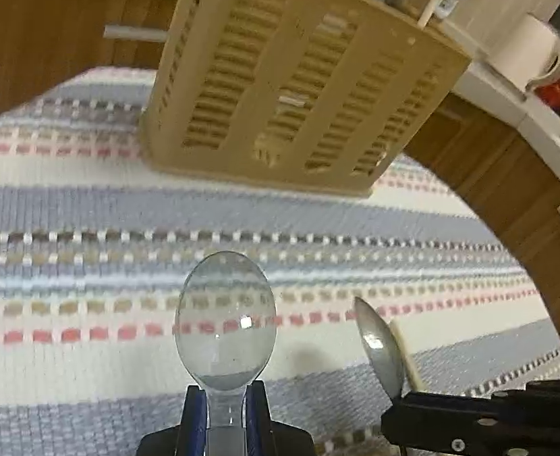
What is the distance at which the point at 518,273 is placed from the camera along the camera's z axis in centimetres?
39.6

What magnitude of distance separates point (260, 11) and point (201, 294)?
14.0cm

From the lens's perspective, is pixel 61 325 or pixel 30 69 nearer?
pixel 61 325

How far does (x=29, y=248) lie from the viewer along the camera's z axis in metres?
0.175

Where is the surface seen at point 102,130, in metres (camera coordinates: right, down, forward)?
(-0.115, -0.069, 0.254)

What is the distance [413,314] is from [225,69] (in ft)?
0.634

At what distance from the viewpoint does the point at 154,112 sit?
0.797ft

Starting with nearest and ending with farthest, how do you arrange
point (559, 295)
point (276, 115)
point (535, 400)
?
point (535, 400), point (276, 115), point (559, 295)

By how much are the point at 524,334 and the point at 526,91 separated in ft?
3.095

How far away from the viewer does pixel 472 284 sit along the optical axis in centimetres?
33.2

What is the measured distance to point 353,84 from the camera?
0.776 feet

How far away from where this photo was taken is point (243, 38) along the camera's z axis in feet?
0.644

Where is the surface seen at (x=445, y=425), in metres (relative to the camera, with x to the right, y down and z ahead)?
(0.065, 0.071, 0.135)

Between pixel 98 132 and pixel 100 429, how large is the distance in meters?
0.189

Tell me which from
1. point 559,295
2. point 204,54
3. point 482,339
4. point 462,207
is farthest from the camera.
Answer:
point 559,295

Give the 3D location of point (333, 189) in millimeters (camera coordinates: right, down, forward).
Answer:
(40, -29, 310)

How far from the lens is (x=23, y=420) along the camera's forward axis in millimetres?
125

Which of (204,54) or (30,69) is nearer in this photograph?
(204,54)

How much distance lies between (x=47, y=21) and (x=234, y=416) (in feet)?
1.170

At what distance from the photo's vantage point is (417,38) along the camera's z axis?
21.8 centimetres

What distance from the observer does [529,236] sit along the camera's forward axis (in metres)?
0.790

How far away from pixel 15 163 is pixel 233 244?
139 millimetres

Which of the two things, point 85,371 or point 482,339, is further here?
point 482,339
